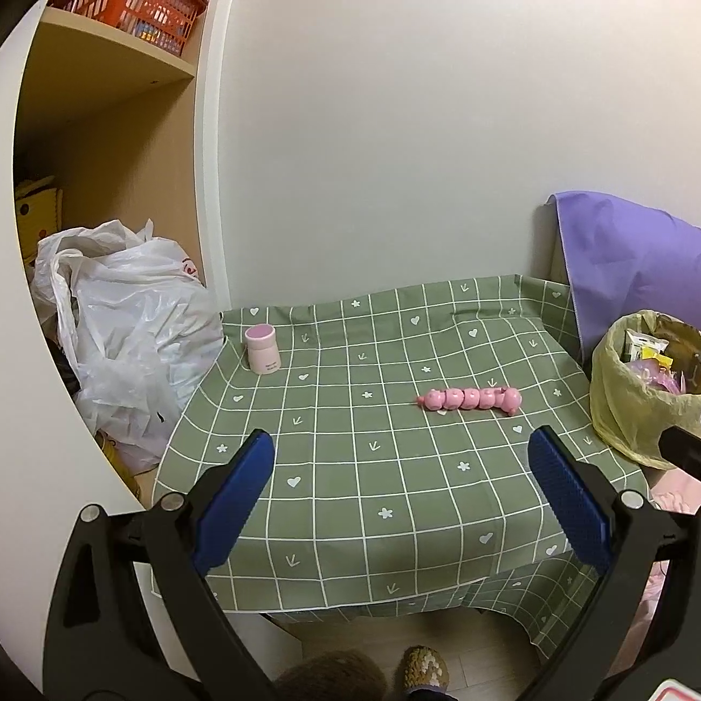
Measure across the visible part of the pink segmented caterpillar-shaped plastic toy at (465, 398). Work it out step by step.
True span ≈ 13.7 cm
Opposite edges: (423, 396), (521, 402)
Span in the image = √((521 − 423)² + (402 − 396)²) = 98 px
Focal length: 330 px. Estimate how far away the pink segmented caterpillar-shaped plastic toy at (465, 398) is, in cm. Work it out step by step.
Depth = focal length × true span / span in the image = 330 × 13.7 / 98 = 46.1 cm
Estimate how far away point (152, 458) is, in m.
0.295
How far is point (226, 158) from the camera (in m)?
0.417
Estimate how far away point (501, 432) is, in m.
0.420
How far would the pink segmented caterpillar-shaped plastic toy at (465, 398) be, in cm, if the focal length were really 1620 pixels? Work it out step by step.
Depth = focal length × true span / span in the image = 1620 × 13.7 / 98 = 226.5 cm
